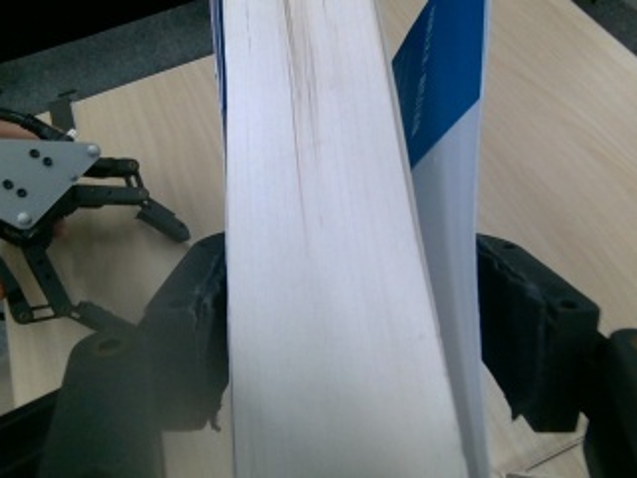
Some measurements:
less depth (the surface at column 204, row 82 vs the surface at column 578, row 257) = The surface at column 578, row 257
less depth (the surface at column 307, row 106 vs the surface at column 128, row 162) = The surface at column 307, row 106
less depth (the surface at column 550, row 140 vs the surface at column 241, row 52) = The surface at column 241, row 52
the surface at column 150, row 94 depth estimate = 425 mm
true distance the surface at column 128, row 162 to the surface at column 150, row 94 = 149 mm
